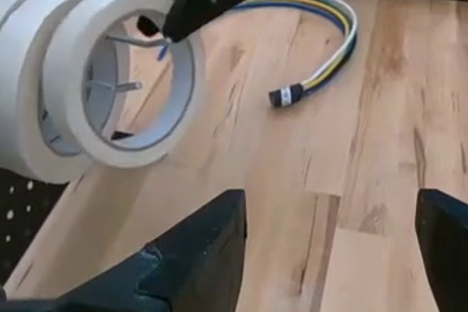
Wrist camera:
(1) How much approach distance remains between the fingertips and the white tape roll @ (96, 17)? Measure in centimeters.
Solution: 14.7 cm
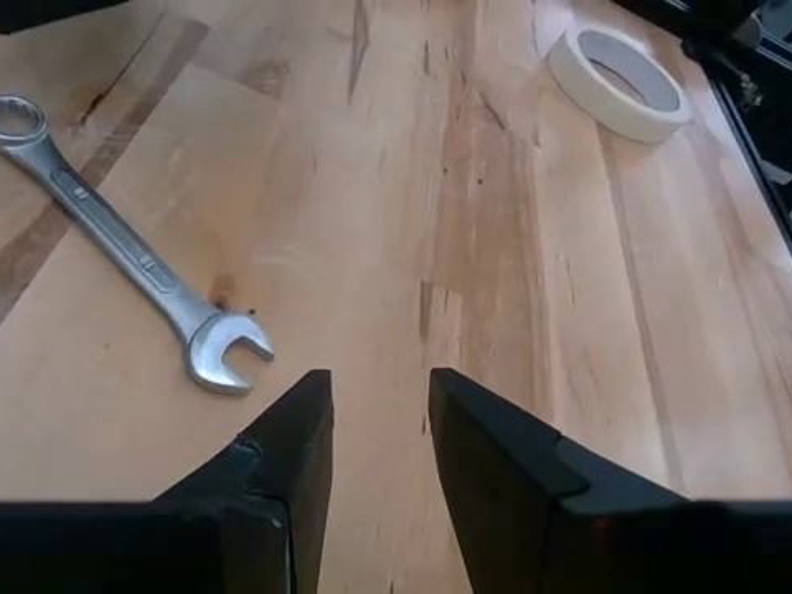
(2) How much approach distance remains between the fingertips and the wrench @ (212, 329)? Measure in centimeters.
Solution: 4.9 cm
